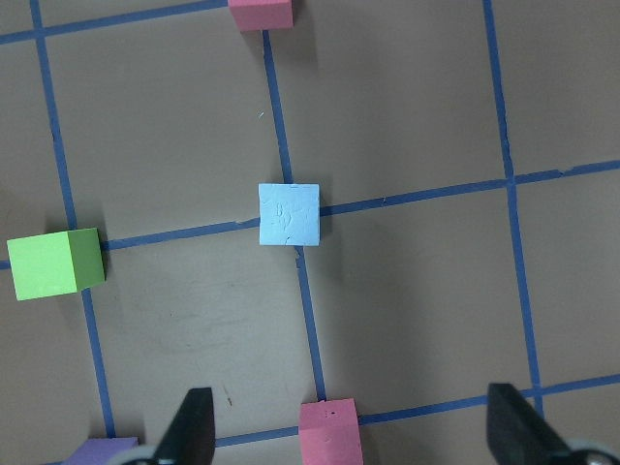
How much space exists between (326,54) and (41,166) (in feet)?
1.090

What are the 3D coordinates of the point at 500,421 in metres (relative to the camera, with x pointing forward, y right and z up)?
(0.135, 0.056, -0.056)

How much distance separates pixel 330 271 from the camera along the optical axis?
1.624 ft

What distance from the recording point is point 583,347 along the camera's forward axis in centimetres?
50.0

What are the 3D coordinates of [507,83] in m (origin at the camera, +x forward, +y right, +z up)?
(0.485, 0.210, 0.163)

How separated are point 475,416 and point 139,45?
548 millimetres

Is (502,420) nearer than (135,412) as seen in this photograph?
Yes

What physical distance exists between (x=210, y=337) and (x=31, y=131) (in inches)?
11.67

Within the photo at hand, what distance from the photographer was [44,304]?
0.495 m

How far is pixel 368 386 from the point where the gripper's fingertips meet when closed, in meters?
0.362

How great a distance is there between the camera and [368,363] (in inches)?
19.69

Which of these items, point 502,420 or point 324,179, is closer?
point 502,420

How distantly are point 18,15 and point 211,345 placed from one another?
0.411 meters

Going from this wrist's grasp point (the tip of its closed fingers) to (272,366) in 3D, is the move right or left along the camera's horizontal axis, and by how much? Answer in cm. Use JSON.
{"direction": "left", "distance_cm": 5.7}

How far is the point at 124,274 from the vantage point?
494 millimetres

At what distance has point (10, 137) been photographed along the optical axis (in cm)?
48.5

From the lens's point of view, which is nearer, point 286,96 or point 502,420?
point 502,420

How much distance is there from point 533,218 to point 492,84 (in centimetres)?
15.2

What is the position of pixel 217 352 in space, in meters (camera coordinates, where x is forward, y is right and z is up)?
(0.499, -0.105, -0.131)

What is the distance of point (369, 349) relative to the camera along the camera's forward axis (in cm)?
49.9

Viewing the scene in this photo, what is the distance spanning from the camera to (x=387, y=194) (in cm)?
49.1

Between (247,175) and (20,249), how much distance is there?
23.1cm

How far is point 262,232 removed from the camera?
1.419 feet

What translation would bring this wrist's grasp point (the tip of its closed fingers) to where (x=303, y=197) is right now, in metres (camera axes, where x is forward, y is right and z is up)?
(0.271, -0.021, 0.093)

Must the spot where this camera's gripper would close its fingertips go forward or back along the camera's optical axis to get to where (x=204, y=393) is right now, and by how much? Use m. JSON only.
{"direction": "back", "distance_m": 0.018}
